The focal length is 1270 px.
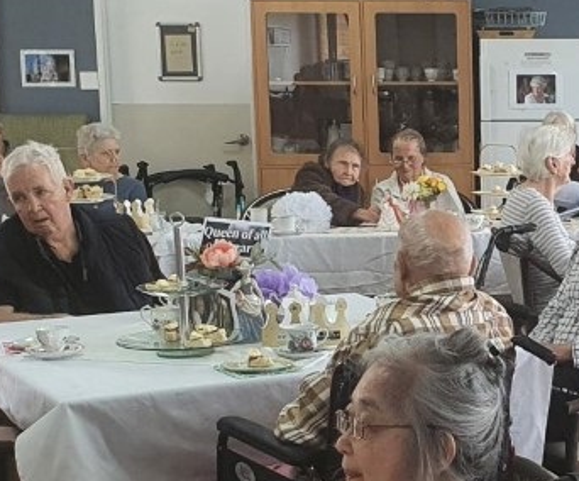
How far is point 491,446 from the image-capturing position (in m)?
1.89

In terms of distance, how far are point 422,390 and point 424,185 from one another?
14.0ft

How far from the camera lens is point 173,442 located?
306cm

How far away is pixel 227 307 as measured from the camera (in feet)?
11.6

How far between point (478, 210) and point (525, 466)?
464cm

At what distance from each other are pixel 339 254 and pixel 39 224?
2.20 metres

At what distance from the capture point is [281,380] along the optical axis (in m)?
3.15

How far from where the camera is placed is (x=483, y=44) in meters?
8.88

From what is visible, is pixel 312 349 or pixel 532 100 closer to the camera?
pixel 312 349

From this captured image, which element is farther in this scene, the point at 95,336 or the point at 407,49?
the point at 407,49

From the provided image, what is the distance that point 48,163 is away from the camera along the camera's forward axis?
4.09 metres

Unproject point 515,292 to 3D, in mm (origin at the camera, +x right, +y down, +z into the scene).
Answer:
(899, 208, 5158)

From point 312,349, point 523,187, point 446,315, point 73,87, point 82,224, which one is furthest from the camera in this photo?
point 73,87

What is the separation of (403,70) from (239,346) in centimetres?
560

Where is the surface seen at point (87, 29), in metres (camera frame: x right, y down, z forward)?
(-1.39, -1.44, 8.70)

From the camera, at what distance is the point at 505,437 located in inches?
77.6

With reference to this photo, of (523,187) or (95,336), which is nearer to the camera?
(95,336)

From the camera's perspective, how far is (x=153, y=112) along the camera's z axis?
894cm

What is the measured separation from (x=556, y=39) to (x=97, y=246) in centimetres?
571

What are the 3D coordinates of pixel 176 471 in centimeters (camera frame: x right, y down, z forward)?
(-27, 56, 308)

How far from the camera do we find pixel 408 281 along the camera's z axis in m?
2.95

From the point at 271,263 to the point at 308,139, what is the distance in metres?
5.05

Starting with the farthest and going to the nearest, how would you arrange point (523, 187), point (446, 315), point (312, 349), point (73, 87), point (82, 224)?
point (73, 87) > point (523, 187) > point (82, 224) > point (312, 349) > point (446, 315)
